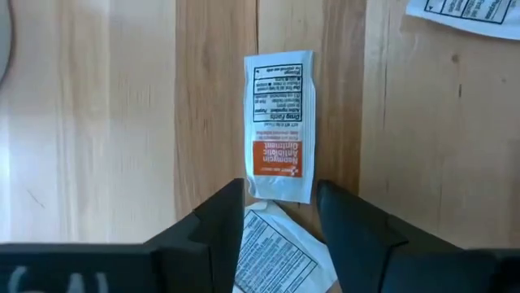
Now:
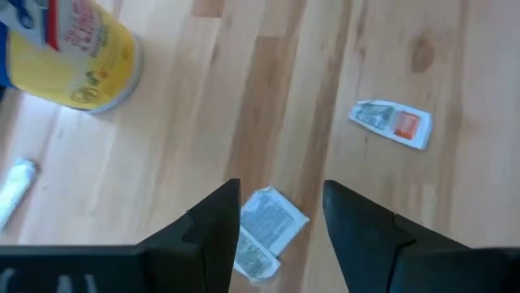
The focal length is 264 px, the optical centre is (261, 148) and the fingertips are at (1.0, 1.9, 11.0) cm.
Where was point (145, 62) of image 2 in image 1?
[15, 6]
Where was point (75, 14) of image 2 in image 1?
out of view
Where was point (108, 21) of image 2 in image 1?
out of view
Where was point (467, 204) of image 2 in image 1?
out of view
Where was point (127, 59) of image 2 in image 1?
out of view
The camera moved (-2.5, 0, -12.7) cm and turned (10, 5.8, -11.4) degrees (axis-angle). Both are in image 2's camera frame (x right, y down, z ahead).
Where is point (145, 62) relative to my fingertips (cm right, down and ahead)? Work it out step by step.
Same point in image 1: (15, 6)
Lens distortion: small
Corrected for the turn = (15, 6) rotated by (-10, -5.8, 11.4) degrees = (17, 3)
Parallax in x = 17 - 145 = -128 px
Pixels from centre = 17 - 261 = -244 px
Depth = (focal length × move right - pixels from centre × move ahead) / parallax = (264 × (-2.5) - (-244) × (-12.7)) / (-128) = (-660 - 3098.8) / (-128) = -3758.8 / (-128) = 29.4 cm
Right of the camera = (x - centre x) × depth / focal length = (145 - 261) × 29.4 / 264 = -12.9 cm
Down from the camera = (y - centre y) × depth / focal length = (62 - 148) × 29.4 / 264 = -9.6 cm
From the fingertips = (right, down, depth) - fingertips = (-12.9, -9.6, 29.4) - (1.0, 1.9, 11.0) = (-13.9, -11.5, 18.4) cm
Would the fingertips close on that exact spot? no
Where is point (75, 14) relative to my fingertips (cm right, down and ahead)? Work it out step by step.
Same point in image 1: out of view, so can't triangulate
Estimated depth ≈ 21.0 cm
Right of the camera ≈ -15.0 cm
Down from the camera ≈ -10.8 cm
From the fingertips = (right, down, depth) - fingertips = (-15.0, -10.8, 21.0) - (1.0, 1.9, 11.0) = (-16.0, -12.7, 10.0) cm
Would the fingertips close on that exact spot? no
